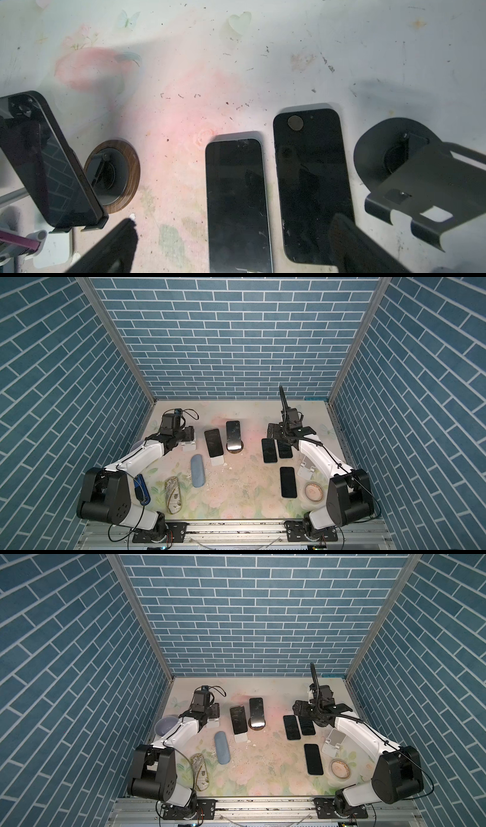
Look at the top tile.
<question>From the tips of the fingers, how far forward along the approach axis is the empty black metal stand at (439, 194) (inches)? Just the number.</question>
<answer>2</answer>
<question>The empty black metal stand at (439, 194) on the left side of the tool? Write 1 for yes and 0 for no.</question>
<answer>0</answer>
